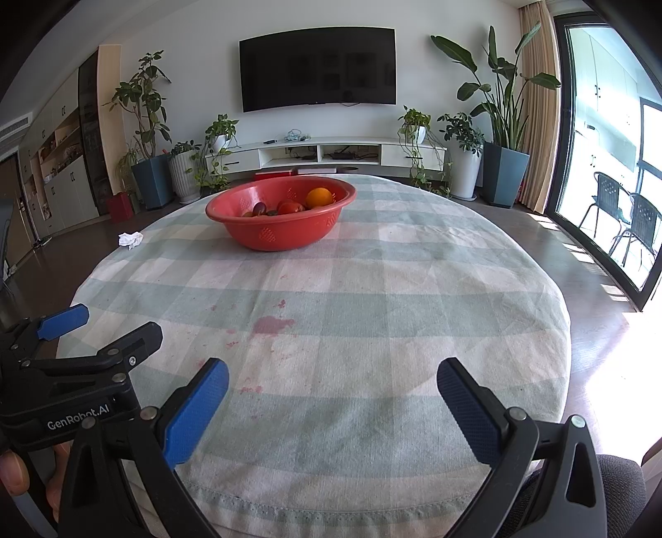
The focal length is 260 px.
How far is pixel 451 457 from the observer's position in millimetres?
109

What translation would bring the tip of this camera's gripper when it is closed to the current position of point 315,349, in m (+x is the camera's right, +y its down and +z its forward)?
(-0.014, 0.010, 0.055)

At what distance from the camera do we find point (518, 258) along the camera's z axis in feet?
0.910

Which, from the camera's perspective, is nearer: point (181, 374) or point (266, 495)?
point (266, 495)

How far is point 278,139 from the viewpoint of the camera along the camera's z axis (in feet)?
6.601

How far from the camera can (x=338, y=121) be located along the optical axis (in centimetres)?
190.6

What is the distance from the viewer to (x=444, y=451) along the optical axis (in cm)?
11.3

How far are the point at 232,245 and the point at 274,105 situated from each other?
84.75 inches

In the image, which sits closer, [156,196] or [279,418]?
[279,418]

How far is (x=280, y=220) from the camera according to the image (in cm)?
23.5

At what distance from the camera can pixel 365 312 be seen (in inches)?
8.43

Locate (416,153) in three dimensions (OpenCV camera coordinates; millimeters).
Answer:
(644, -1029, 1678)

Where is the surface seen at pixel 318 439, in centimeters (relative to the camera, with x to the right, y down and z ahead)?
(-0.8, 8.7, 12.7)

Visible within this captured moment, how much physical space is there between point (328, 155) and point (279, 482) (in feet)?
7.434

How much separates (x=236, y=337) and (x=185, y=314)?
0.069m

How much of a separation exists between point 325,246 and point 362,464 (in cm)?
24.1

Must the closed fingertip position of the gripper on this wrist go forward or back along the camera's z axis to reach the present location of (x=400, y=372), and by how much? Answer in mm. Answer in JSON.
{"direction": "forward", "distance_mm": 34}

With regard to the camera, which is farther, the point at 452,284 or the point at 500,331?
the point at 452,284

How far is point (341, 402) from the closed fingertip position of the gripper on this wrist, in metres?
0.040

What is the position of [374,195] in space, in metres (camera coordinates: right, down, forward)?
(0.081, -0.175, 0.460)

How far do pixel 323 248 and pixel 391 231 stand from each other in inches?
4.02

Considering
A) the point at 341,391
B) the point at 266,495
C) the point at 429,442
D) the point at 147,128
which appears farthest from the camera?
the point at 147,128

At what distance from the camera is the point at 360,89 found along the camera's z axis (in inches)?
65.16

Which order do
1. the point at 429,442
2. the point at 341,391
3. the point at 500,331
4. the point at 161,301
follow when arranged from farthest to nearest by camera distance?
the point at 161,301 → the point at 500,331 → the point at 341,391 → the point at 429,442

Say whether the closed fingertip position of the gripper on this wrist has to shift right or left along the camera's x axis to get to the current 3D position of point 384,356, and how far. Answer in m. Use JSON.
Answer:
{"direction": "right", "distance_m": 0.036}

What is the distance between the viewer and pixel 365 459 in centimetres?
11.5

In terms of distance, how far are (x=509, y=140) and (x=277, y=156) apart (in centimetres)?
206.7
